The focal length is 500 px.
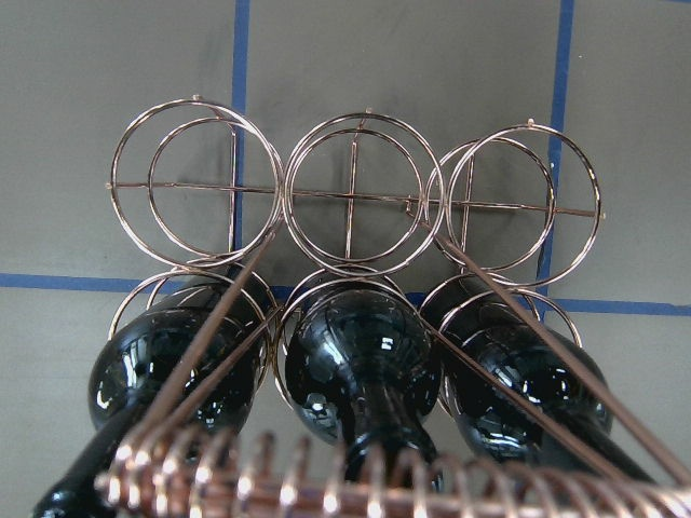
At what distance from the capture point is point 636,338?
0.404 meters

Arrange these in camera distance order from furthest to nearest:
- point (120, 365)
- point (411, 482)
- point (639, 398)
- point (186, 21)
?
point (639, 398), point (186, 21), point (120, 365), point (411, 482)

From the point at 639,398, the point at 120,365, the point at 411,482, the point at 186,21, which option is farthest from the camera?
the point at 639,398

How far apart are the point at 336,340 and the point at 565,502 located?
4.59 inches

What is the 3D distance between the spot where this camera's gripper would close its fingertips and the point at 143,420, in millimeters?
83

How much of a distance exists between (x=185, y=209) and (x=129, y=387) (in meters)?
0.192

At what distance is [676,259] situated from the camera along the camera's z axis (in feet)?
1.305

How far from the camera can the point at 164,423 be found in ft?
0.554

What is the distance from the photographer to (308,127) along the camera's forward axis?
0.371 metres

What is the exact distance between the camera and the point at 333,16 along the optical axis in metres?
0.362

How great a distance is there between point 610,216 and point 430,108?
0.164 metres

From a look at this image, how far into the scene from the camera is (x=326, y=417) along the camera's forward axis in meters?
0.216

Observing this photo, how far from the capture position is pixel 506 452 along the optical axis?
0.754ft

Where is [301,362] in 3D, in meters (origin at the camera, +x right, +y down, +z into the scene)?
(-0.021, 0.047, 0.229)

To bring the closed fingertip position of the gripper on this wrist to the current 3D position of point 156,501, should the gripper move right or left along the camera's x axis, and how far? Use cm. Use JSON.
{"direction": "left", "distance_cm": 5.7}

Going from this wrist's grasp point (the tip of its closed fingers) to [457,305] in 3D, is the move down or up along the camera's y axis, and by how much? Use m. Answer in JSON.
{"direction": "up", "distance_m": 0.029}

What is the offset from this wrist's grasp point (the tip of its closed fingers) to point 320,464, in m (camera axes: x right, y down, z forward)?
(-0.034, 0.107, 0.242)

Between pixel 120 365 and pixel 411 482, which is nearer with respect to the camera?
pixel 411 482

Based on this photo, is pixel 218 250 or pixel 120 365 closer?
pixel 120 365

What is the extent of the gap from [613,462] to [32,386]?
1.298 feet

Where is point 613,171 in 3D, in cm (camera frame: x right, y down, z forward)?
(20.5, -6.8, 38.6)

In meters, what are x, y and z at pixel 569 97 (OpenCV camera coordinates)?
(0.167, -0.122, 0.378)

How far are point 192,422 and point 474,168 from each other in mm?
274

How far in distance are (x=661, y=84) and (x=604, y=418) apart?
0.291m

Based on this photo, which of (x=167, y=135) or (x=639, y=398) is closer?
(x=167, y=135)

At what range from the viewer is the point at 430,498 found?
0.128 metres

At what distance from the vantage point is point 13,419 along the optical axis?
1.266ft
